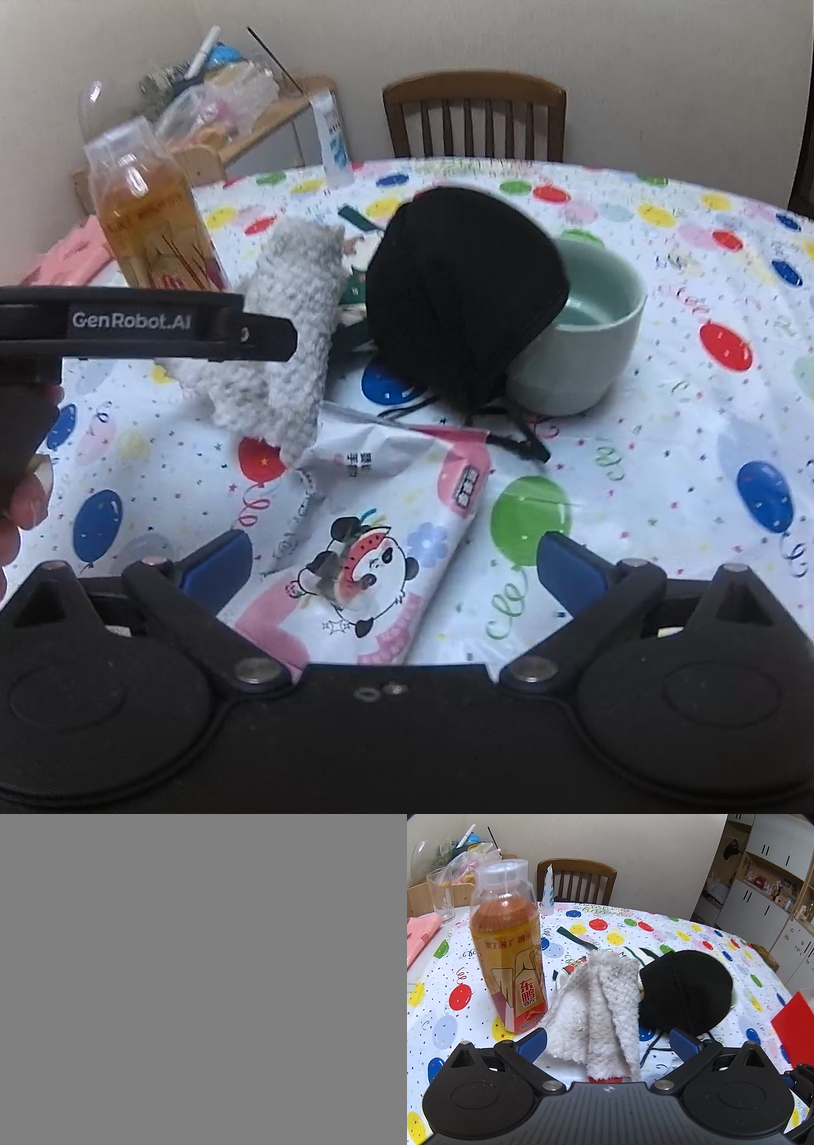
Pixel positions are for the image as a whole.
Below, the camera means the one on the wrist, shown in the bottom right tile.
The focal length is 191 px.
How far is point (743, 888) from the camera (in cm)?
178.3
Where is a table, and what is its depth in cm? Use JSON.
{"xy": [699, 933], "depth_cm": 52.9}
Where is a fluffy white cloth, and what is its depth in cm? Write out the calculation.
Location: (600, 1007)
Edges: (591, 951), (591, 1078)
Size in pixels = 1078 - 951 = 127 px
Physical size ≈ 12.5 cm
Distance from the camera = focal length · physical size / size in pixels = 191 · 12.5 / 127 = 18.8 cm
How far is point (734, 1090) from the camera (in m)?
0.048
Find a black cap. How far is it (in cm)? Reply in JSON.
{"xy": [682, 989], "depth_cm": 20.1}
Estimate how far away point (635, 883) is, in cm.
108.0
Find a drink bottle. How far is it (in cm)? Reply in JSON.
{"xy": [508, 956], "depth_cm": 13.5}
